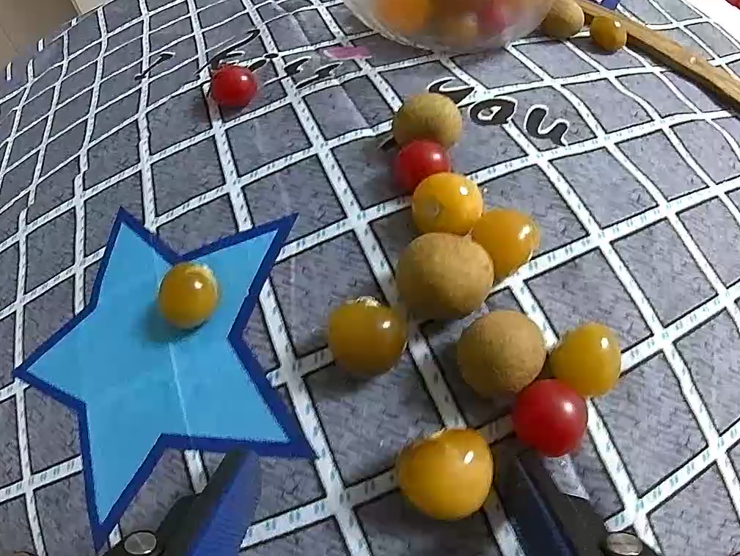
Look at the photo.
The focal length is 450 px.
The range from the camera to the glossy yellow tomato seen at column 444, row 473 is 10.3 centimetres.
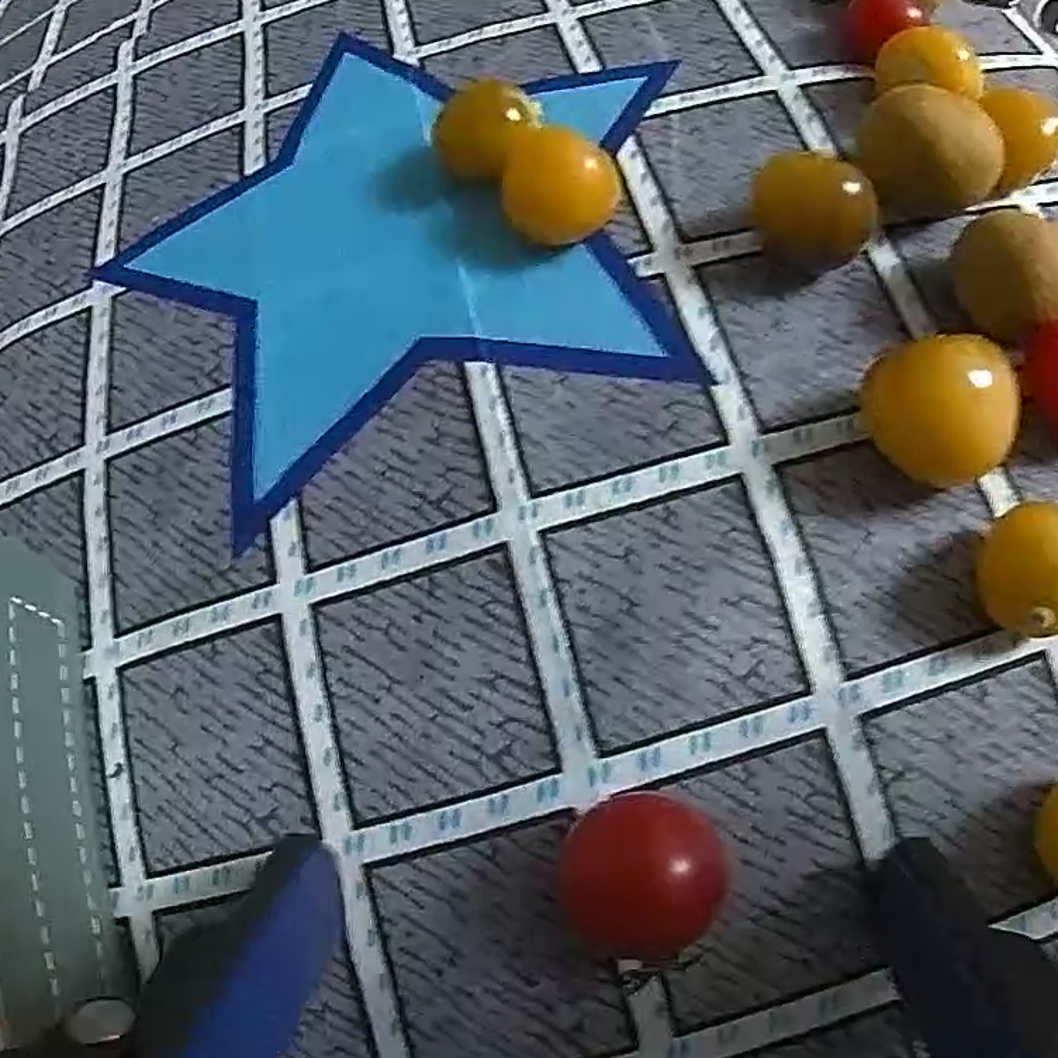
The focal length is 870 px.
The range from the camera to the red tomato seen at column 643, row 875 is 10.3 centimetres.
